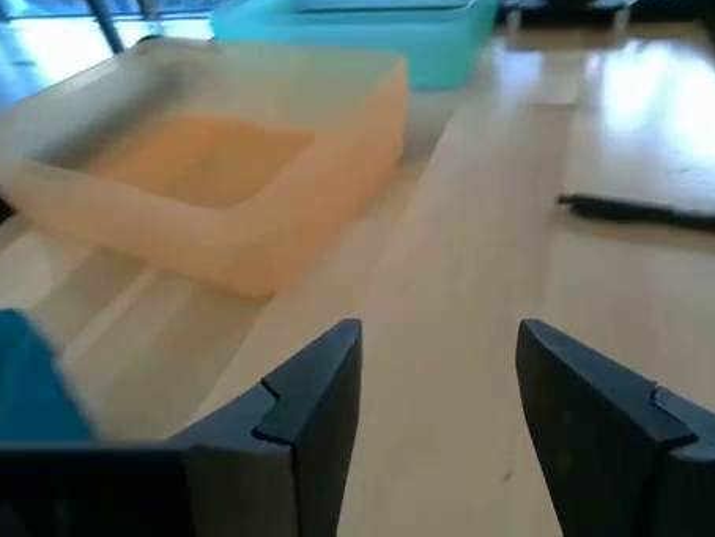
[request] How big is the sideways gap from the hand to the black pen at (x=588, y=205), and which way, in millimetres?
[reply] Taken left-right from the claw, the black pen at (x=588, y=205) is located 104 millimetres to the right.
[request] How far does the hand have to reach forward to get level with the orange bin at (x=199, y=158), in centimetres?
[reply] The orange bin at (x=199, y=158) lies ahead of the gripper tips, along the gripper axis, by 31.7 centimetres.
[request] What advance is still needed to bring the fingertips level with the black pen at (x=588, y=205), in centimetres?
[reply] Moving straight along its axis, the tool tip reaches the level of the black pen at (x=588, y=205) after 19.9 centimetres.
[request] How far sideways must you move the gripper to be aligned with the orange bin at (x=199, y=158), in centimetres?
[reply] The lateral move that lines the hand up with the orange bin at (x=199, y=158) is 17.0 centimetres to the left.
